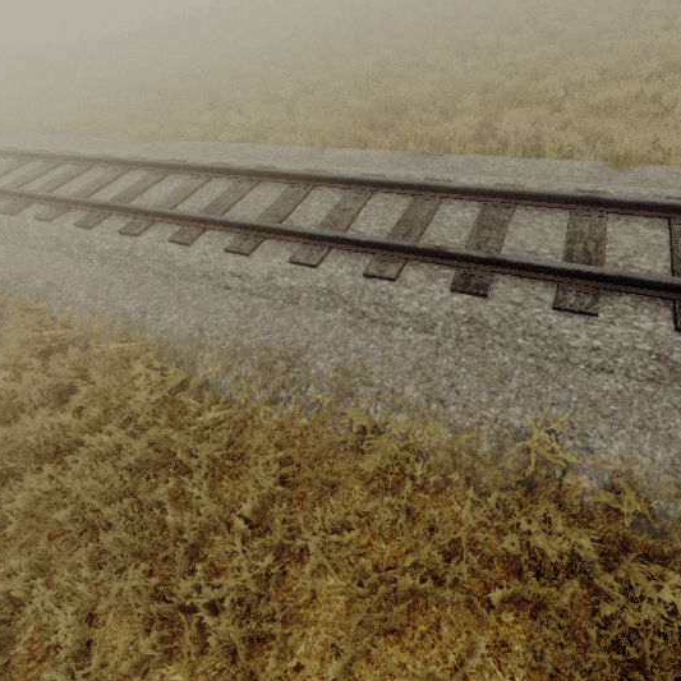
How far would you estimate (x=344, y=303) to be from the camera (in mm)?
4906

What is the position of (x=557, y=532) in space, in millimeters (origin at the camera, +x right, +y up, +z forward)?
(1633, -1438, 2996)

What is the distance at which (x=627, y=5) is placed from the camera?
1297 cm

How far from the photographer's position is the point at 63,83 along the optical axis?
16.1 m

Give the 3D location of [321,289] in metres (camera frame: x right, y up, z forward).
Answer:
(-0.23, 0.63, 5.08)

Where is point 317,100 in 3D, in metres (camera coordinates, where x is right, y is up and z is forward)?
(-0.60, 6.48, 11.16)

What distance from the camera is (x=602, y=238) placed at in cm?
479

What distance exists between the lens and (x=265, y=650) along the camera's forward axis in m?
3.18

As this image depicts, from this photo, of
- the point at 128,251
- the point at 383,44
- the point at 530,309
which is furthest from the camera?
the point at 383,44

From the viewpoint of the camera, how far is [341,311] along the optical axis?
4882 millimetres

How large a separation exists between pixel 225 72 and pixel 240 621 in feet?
56.4

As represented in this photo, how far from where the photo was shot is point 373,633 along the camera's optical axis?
9.60 ft

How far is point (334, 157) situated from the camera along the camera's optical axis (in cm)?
796

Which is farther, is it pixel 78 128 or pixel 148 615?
pixel 78 128

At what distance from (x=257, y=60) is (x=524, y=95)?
9600 millimetres

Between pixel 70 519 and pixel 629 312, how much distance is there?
585 centimetres

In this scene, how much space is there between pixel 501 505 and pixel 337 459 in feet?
5.15

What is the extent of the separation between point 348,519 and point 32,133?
14893 mm

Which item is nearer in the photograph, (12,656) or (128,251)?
(12,656)

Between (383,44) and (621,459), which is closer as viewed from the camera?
(621,459)

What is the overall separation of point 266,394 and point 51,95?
18.1m

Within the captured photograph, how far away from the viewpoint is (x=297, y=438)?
4322 millimetres

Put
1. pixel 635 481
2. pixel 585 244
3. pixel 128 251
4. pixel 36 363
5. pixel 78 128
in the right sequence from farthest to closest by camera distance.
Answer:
pixel 78 128 > pixel 128 251 > pixel 36 363 > pixel 585 244 > pixel 635 481
